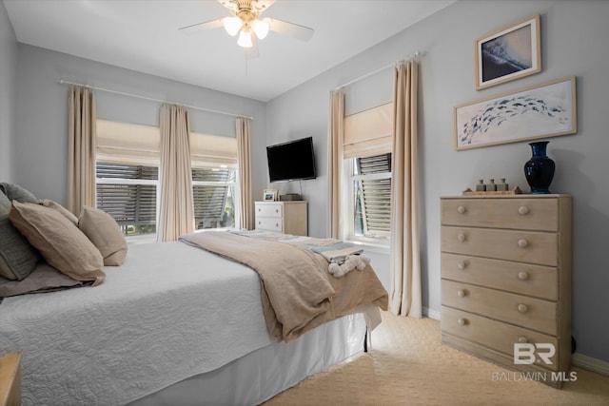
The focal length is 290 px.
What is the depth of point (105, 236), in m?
1.69
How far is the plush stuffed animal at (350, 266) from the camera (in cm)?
182.4
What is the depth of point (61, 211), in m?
1.78
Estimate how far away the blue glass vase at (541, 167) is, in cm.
186.5
